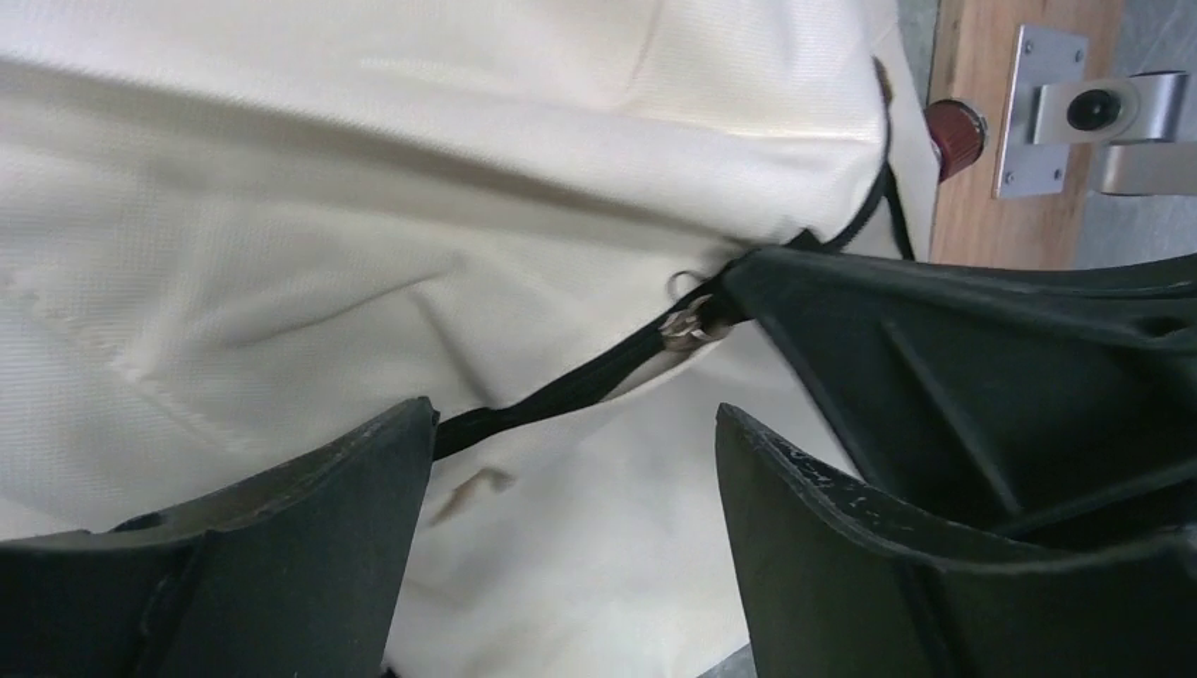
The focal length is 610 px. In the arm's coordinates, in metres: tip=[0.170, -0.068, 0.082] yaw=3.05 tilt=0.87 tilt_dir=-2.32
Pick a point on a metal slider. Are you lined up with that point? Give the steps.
Metal slider: at (688, 328)
Going straight down, the gripper lands at: (553, 404)
Gap right in the picture ≈ 0.032 m
Gap up in the picture ≈ 0.018 m
Picture right, in the arm's axes = (cos(yaw), sin(yaw)) = (cos(3.05), sin(3.05)) = (-0.996, 0.091)
Picture up, in the arm's axes = (-sin(yaw), cos(yaw)) = (-0.091, -0.996)
Move = gap right × picture right + gap up × picture up = 0.032 × (-0.996, 0.091) + 0.018 × (-0.091, -0.996) = (-0.034, -0.015) m
Goal = tip + move = (0.170, -0.068) + (-0.034, -0.015) = (0.136, -0.083) m
Distance to move = √((-0.034)² + (-0.015)²) = 0.037 m
Lined up (within 0.02 m)? 0.037 ≥ 0.02, so no
